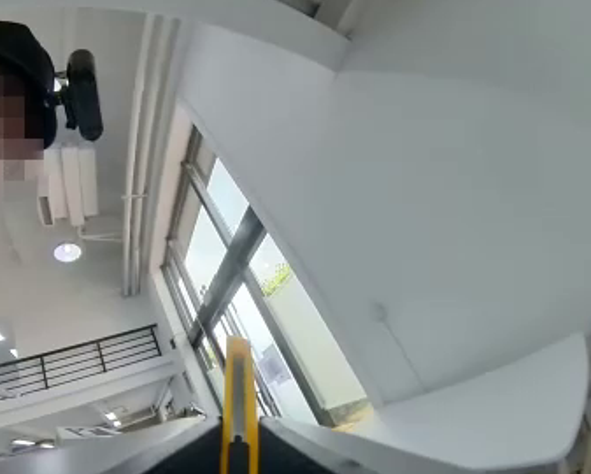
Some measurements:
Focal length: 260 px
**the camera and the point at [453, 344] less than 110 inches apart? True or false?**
true

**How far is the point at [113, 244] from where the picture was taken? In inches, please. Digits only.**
188.5

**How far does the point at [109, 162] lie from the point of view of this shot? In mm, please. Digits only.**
3510

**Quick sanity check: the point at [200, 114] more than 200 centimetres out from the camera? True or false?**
true

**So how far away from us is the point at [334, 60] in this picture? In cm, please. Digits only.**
143.0

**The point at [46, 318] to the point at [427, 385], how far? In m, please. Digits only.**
6.230

